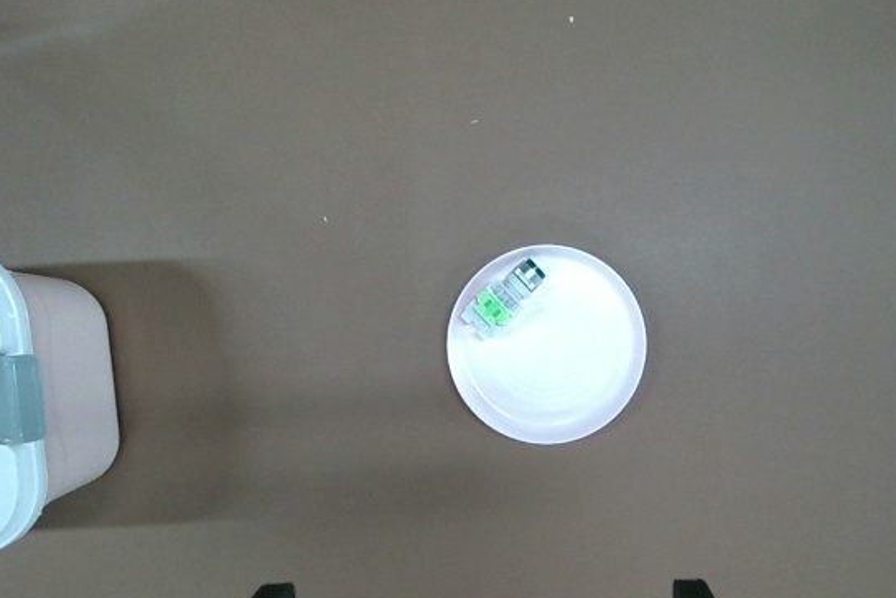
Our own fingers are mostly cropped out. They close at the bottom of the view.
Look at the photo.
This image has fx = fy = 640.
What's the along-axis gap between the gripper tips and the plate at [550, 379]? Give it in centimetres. About 44.5 cm.
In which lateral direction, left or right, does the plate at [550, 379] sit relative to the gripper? Right.
